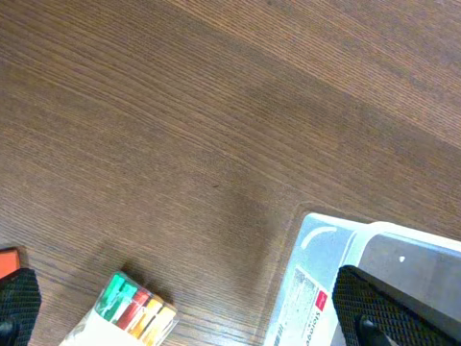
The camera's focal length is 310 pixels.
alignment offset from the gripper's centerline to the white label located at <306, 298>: Right 92 millimeters, down 119 millimeters.
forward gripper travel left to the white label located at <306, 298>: 102 millimeters.
